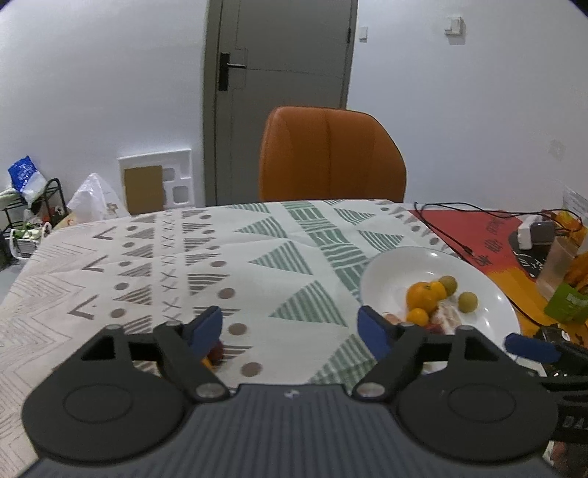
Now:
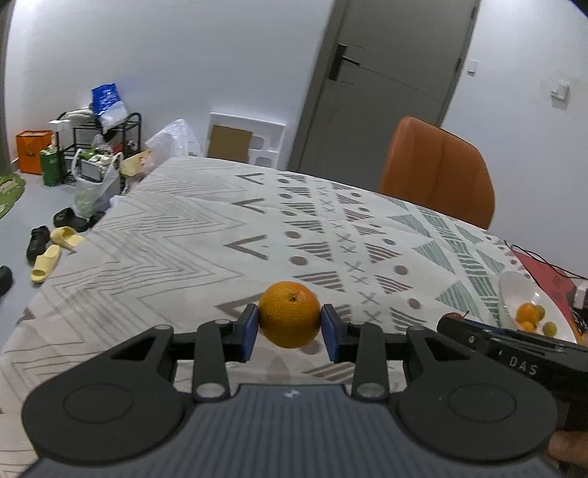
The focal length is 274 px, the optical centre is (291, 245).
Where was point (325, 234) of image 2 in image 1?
[151, 276]
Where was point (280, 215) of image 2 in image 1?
[116, 269]
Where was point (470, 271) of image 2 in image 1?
[339, 263]
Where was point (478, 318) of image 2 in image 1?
[338, 324]
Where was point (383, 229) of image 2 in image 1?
[221, 248]
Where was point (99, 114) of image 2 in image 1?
[21, 190]
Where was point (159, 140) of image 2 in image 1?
[78, 200]
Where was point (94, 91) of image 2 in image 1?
[10, 170]
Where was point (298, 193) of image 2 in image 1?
[142, 238]
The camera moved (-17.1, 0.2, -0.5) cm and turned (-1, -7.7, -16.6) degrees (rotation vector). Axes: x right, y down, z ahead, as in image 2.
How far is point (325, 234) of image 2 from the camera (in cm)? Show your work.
Match in image 1: (151, 276)
Lens distortion: too large to triangulate
Depth by eye ≈ 32.5 cm
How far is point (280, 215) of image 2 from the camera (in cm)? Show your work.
Match in image 1: (116, 269)
Lens distortion: too large to triangulate
Depth by eye ≈ 33.4 cm
